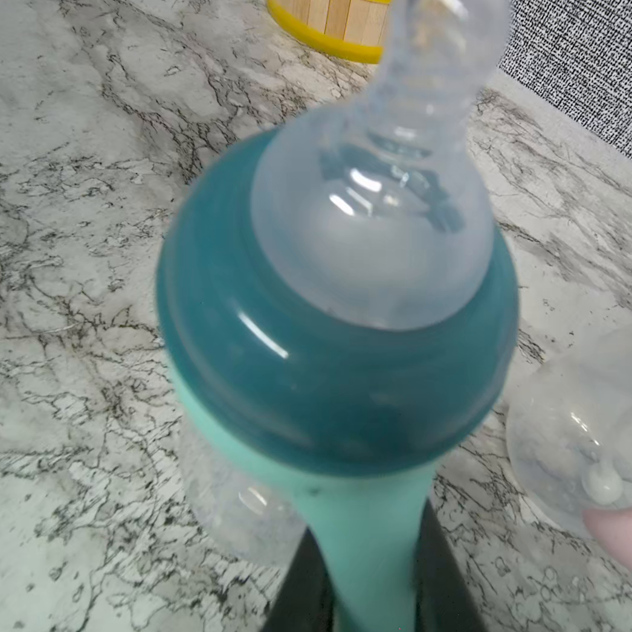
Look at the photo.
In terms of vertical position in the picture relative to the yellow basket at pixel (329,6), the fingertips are further down.
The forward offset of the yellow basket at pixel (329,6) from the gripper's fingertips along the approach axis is 38.4 centimetres.
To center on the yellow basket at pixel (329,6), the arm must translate left.
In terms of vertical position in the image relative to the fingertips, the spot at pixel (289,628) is further down.
